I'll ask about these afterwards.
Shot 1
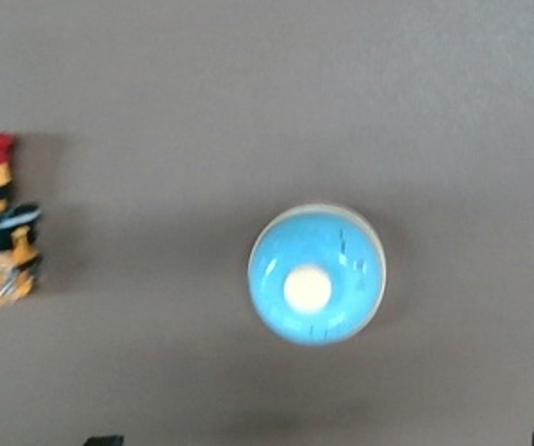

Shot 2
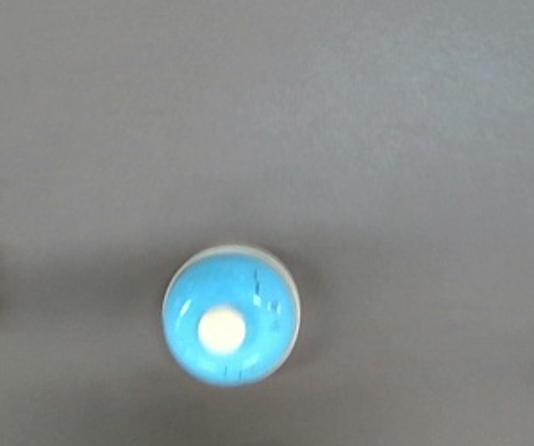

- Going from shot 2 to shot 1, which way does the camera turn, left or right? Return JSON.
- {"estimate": "left"}
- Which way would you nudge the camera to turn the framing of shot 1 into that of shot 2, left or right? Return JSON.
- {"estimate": "right"}
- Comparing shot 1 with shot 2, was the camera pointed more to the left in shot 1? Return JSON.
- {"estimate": "yes"}
